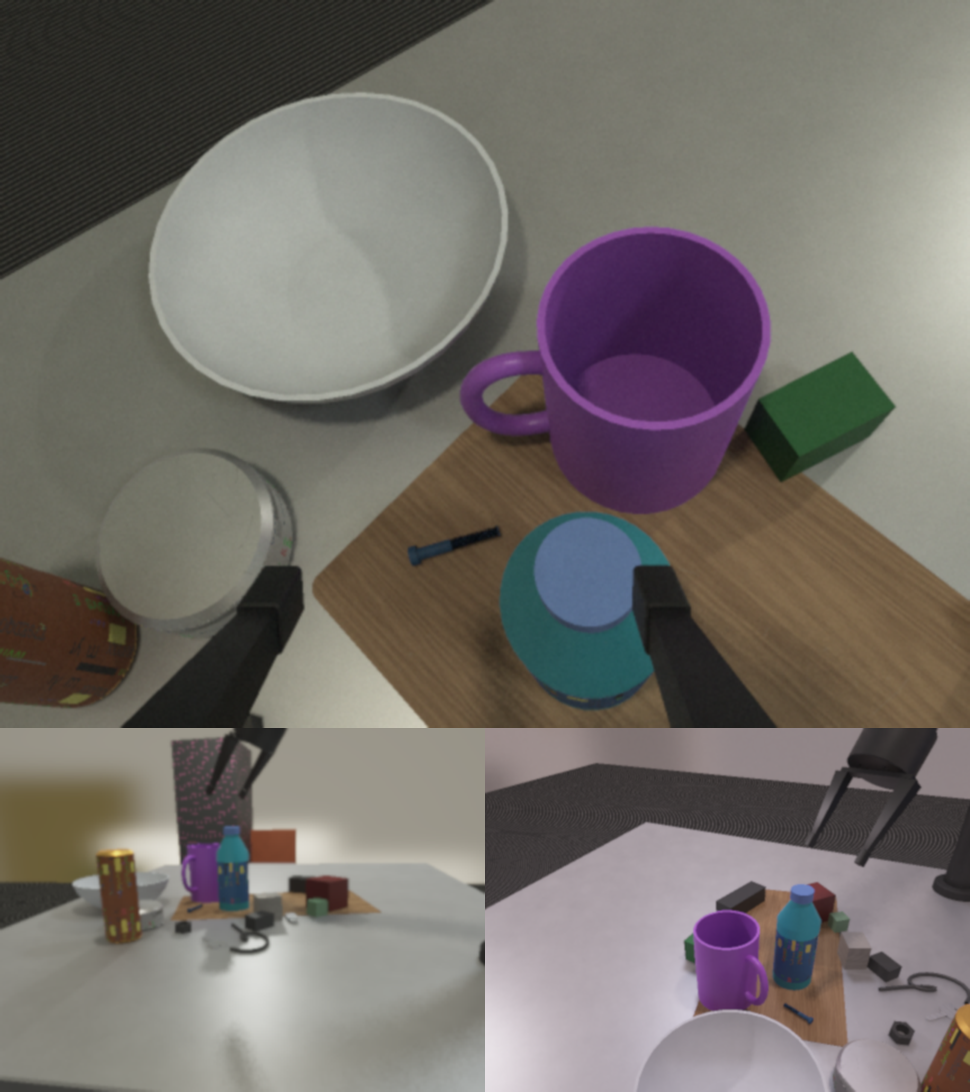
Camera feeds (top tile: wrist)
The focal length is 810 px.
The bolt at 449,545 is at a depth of 15.0 inches.
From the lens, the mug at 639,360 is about 16.3 inches away.
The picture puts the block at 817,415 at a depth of 14.0 inches.
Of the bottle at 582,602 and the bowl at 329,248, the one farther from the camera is the bowl.
